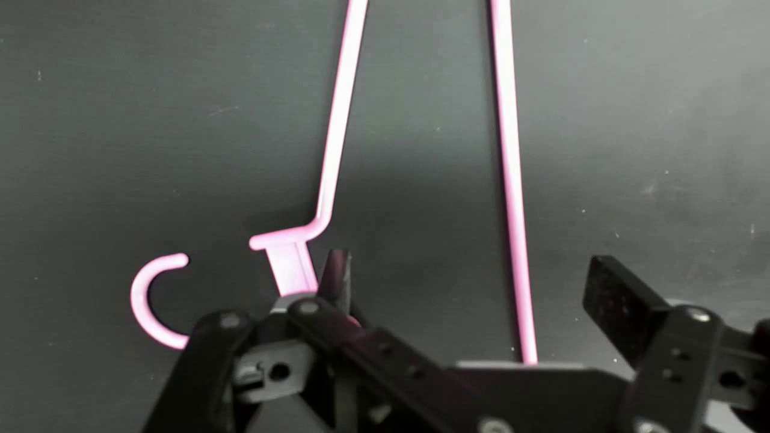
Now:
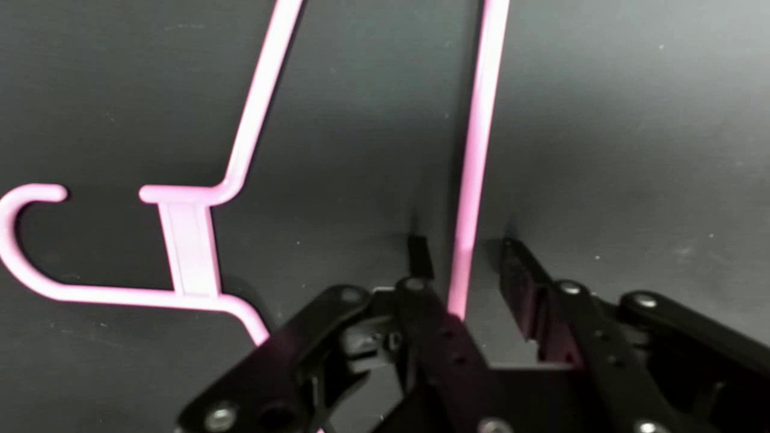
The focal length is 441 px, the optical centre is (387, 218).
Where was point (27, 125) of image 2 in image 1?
[152, 211]
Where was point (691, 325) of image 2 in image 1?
on the gripper
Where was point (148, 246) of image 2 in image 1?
[260, 286]
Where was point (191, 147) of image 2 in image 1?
[285, 197]
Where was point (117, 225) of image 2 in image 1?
[233, 275]
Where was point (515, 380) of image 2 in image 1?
on the gripper
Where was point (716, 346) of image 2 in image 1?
on the gripper
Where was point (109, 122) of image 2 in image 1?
[217, 194]
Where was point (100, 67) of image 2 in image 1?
[205, 152]
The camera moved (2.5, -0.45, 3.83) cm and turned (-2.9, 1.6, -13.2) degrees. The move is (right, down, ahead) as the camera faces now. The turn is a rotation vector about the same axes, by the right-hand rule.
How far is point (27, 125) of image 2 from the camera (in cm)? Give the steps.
Match in image 1: (152, 211)
Lens distortion: small
Corrected for the turn = (152, 211) rotated by (2.9, -1.6, 13.2) degrees = (145, 132)
Disparity in x = 145 − 27 = 118 px
Pixels from centre = 145 − 387 = -242 px
Depth = (focal length × move right − pixels from centre × move ahead) / disparity = (441 × 2.5 − (-242) × 3.83) / 118 = (1102.5 − (-926.86)) / 118 = 2029.36 / 118 = 17.2 cm
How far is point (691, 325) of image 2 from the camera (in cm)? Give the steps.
Match in image 1: it moves with the camera, so can't triangulate
Estimated depth ≈ 10.9 cm
